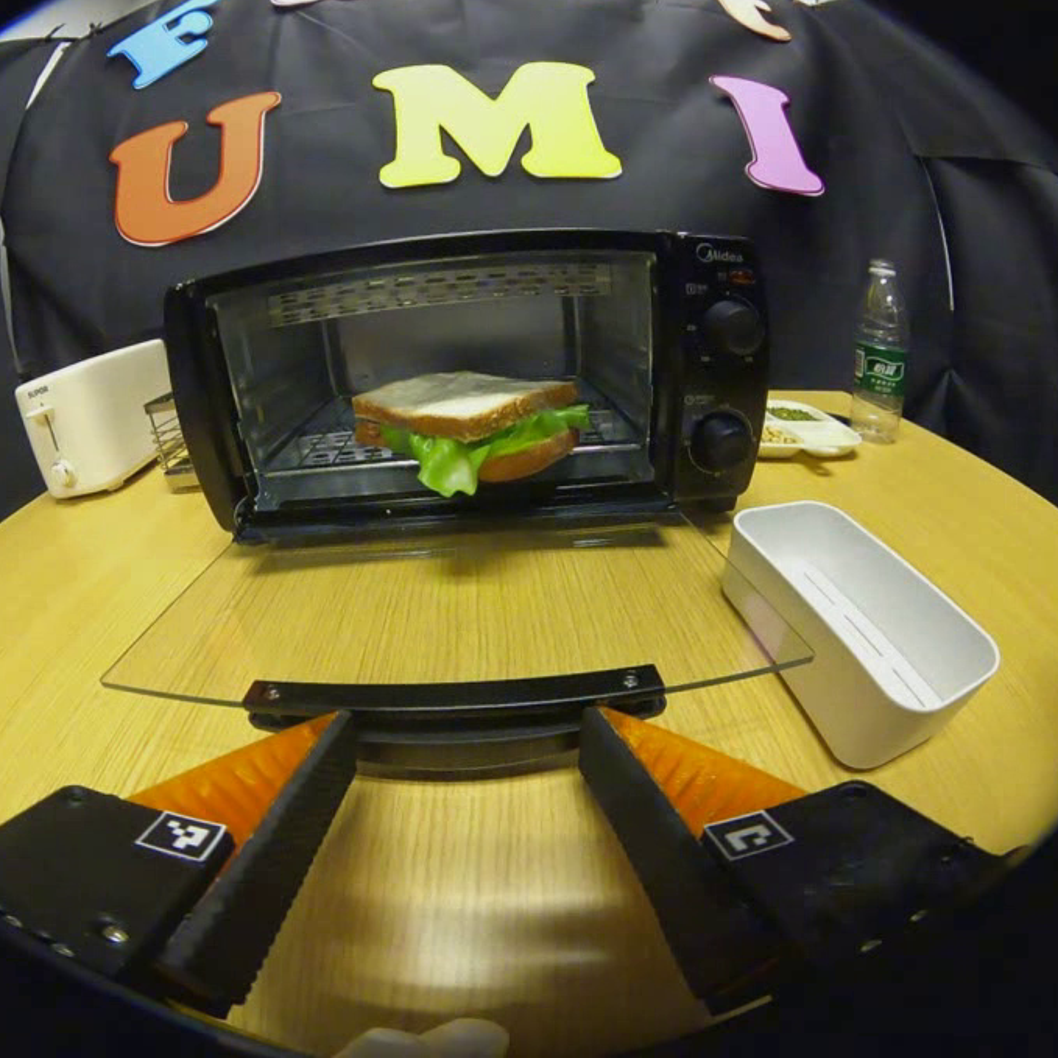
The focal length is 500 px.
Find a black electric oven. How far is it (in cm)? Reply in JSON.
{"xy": [622, 312], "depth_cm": 26.8}
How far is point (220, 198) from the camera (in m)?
0.492
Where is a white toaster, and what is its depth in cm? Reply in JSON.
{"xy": [81, 405], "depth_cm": 36.6}
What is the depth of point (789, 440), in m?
0.355
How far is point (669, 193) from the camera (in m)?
0.508
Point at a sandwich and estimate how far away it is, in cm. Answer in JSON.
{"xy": [483, 429], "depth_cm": 23.2}
